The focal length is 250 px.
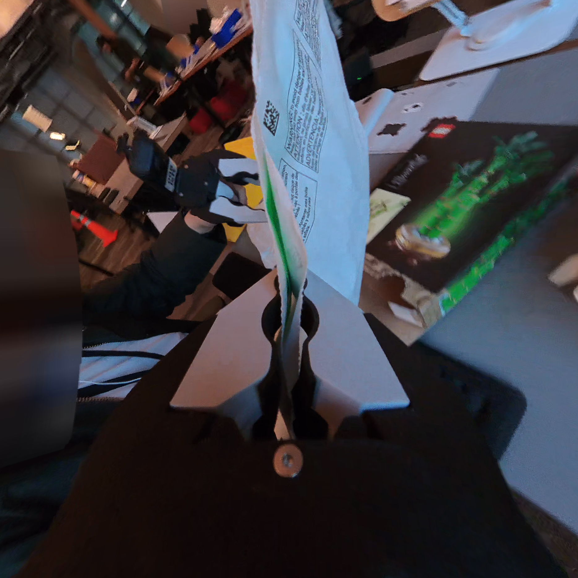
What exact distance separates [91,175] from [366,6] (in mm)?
3311

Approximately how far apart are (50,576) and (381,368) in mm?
76

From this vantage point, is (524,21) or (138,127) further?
(138,127)

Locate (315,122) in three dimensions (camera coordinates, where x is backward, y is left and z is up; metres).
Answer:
(-0.119, -0.013, 0.080)

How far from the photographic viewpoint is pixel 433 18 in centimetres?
182.0

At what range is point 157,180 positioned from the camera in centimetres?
30.8

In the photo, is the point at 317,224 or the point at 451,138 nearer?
the point at 317,224

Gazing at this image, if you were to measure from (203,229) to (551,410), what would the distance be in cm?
52.5

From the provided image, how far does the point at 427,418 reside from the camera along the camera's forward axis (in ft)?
0.20

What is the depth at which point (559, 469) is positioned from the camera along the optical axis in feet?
0.69

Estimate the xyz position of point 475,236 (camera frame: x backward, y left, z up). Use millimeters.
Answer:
(-266, -201, 57)

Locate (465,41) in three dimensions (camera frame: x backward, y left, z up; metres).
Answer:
(-0.495, -0.357, 0.500)

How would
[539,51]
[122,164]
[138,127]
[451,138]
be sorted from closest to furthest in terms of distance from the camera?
[451,138], [539,51], [138,127], [122,164]

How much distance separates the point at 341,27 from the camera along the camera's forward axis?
264.3cm

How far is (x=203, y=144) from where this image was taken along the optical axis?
3.95 m

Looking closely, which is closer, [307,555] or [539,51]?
[307,555]

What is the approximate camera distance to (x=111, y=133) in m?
4.75

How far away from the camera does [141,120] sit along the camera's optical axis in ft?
6.09

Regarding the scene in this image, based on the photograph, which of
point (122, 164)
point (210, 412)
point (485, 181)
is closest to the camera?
point (210, 412)

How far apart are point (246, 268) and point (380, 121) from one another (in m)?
0.44

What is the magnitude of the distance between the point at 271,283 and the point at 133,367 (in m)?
0.45

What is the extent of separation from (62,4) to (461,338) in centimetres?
838.0

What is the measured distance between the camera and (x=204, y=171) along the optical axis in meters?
0.35
